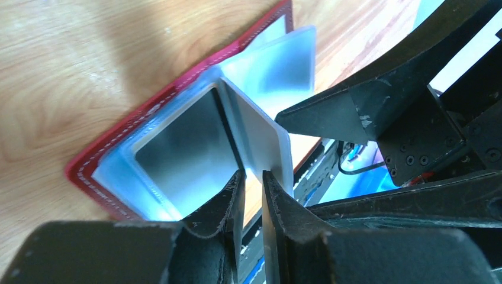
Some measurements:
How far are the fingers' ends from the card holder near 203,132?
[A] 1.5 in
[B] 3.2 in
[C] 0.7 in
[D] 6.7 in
A
